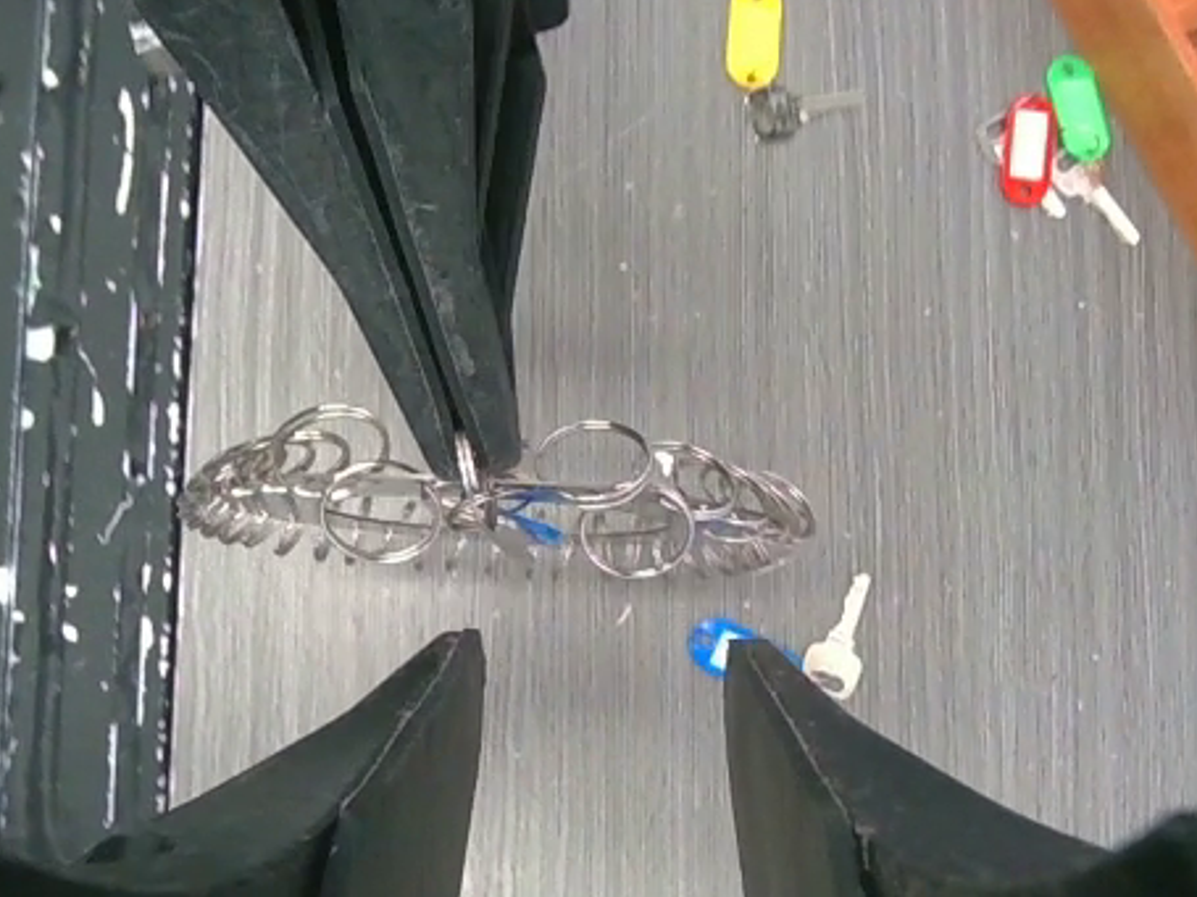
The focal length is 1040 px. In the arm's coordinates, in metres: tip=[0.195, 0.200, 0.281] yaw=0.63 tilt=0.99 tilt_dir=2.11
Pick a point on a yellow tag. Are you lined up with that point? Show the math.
Yellow tag: at (756, 3)
Going straight down, the gripper lands at: (521, 650)
Gap right in the image: about 0.097 m
Gap up in the image: about 0.277 m
Image right, in the arm's axes = (cos(yaw), sin(yaw)) = (cos(0.63), sin(0.63)) = (0.808, 0.589)
Image up, in the arm's axes = (-sin(yaw), cos(yaw)) = (-0.589, 0.808)
Move = gap right * image right + gap up * image up = 0.097 * (0.808, 0.589) + 0.277 * (-0.589, 0.808) = (-0.085, 0.281) m
New position = tip + move = (0.195, 0.200) + (-0.085, 0.281) = (0.110, 0.481) m
Distance to move = sqrt((-0.085)^2 + 0.281^2) = 0.294 m
Lined up (within 0.02 m)? 0.294 >= 0.02, so no
